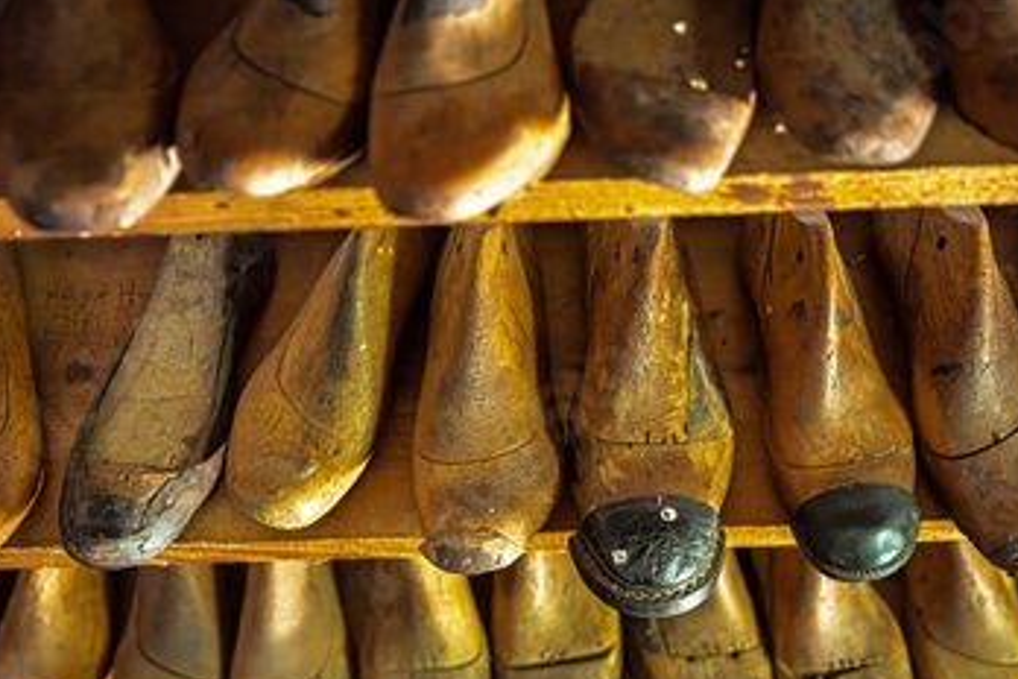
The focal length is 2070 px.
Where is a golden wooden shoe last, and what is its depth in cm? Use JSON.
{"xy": [647, 428], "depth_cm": 110.4}
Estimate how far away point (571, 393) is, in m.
1.150
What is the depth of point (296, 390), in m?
1.120
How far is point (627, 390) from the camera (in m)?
1.114
